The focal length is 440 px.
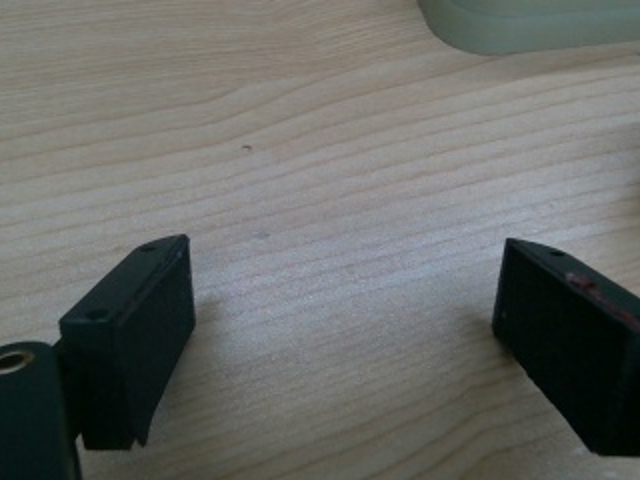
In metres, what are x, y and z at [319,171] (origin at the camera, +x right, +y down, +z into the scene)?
(-0.001, -0.020, 0.126)

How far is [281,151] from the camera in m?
0.129

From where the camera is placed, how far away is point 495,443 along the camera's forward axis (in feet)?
0.306

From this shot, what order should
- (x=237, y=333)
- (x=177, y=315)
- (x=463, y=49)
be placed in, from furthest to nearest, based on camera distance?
(x=463, y=49), (x=237, y=333), (x=177, y=315)

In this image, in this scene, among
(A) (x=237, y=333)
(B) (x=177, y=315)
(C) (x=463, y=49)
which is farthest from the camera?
(C) (x=463, y=49)

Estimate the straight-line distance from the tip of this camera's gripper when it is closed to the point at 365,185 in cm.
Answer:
2.7

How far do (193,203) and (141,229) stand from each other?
0.015 metres

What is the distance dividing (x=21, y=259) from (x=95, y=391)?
6.8 centimetres

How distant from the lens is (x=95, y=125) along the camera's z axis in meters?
0.132

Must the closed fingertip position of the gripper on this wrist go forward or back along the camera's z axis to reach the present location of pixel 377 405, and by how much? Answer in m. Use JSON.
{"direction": "back", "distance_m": 0.018}

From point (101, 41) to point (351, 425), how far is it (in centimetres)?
15.1

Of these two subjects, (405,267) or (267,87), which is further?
(267,87)

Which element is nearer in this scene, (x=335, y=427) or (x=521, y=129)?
(x=335, y=427)

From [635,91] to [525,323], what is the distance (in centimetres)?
11.3

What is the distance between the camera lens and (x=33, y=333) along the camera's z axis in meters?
0.100

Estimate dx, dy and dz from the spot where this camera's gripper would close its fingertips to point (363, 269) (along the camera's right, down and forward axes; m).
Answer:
(0.006, 0.000, -0.002)

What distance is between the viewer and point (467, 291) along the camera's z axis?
11.0 centimetres

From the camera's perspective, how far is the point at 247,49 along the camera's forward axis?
0.151m

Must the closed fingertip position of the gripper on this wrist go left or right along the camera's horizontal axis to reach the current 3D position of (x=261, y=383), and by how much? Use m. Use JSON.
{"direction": "left", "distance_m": 0.018}

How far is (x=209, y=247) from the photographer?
0.113 meters

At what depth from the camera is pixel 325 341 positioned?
0.336 ft

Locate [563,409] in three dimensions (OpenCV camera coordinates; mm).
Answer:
(41, 29, 75)

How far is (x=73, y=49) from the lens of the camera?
14.8 cm

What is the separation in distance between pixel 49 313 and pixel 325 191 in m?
0.077

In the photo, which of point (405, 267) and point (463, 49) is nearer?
point (405, 267)

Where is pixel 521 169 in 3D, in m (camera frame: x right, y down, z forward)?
(0.059, -0.021, 0.130)
